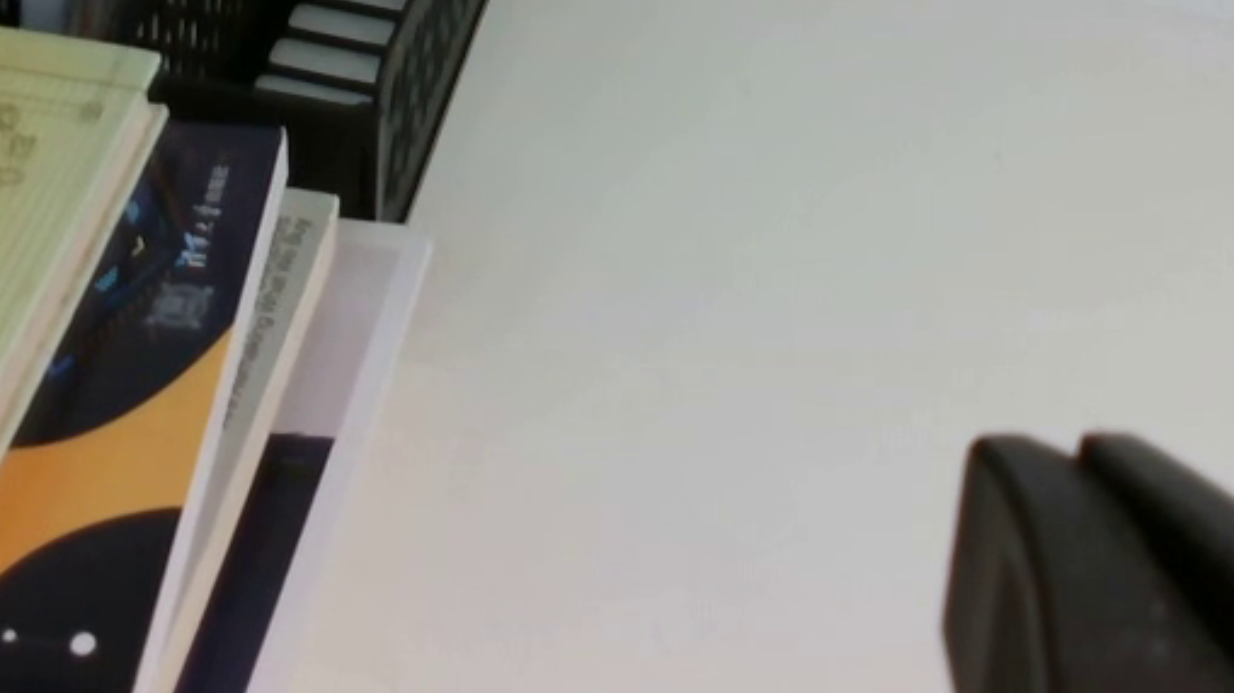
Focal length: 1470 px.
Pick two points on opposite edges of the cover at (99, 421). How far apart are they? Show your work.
Actual span: about 4.4 cm
Edge pixels: (40, 392), (208, 474)
Apparent span = sqrt((208 - 40)^2 + (474 - 392)^2) = 187 px
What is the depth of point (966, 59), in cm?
60.4
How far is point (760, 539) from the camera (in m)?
0.43
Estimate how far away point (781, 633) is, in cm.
41.2
